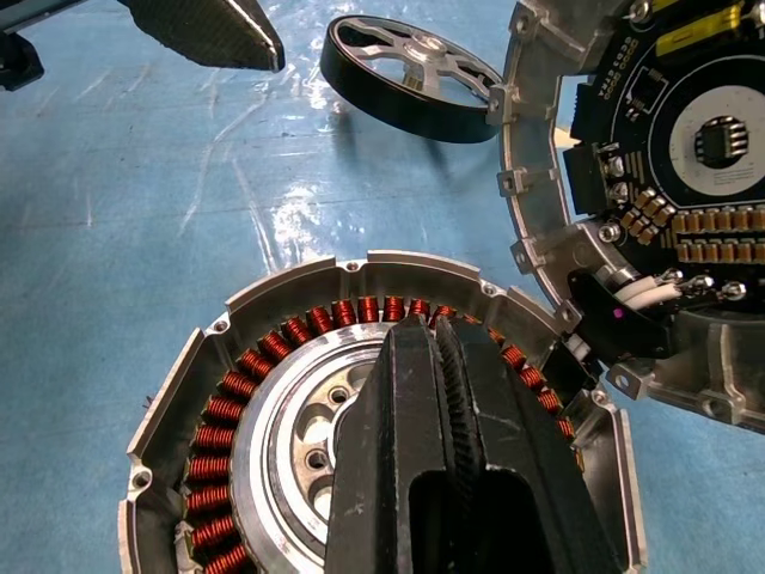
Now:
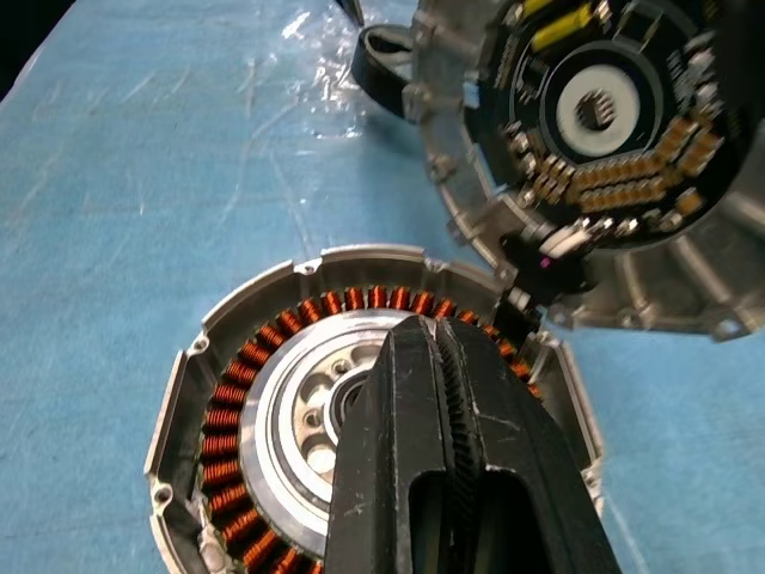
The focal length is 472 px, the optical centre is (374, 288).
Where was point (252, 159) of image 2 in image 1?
[214, 164]
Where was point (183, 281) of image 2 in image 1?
[132, 305]
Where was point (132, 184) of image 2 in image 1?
[79, 195]
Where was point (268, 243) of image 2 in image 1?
[229, 259]
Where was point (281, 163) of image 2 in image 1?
[246, 168]
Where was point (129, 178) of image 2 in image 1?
[77, 188]
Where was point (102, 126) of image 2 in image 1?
[49, 129]
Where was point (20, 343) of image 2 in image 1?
out of view
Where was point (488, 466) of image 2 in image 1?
on the gripper
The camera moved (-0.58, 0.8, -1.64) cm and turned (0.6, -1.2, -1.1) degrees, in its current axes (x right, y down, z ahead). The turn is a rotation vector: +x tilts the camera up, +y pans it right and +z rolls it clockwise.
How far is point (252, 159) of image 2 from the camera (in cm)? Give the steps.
In image 1: (214, 164)
Lens distortion: small
Corrected for the turn = (214, 164) rotated by (-0.6, 1.2, 1.1) degrees = (228, 167)
Disparity in x = 228 - 252 = -24 px
Pixels from centre = 228 - 374 = -146 px
Depth = (focal length · move right - pixels from centre · move ahead) / disparity = (472 · (-0.58) - (-146) · (-1.64)) / (-24) = (-273.76 - 239.44) / (-24) = -513.2 / (-24) = 21.4 cm
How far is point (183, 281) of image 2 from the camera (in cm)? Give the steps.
In image 1: (132, 305)
Lens distortion: small
Corrected for the turn = (132, 305) rotated by (-0.6, 1.2, 1.1) degrees = (144, 305)
Disparity in x = 144 - 183 = -39 px
Pixels from centre = 144 - 374 = -230 px
Depth = (focal length · move right - pixels from centre · move ahead) / disparity = (472 · (-0.58) - (-230) · (-1.64)) / (-39) = (-273.76 - 377.2) / (-39) = -650.96 / (-39) = 16.7 cm
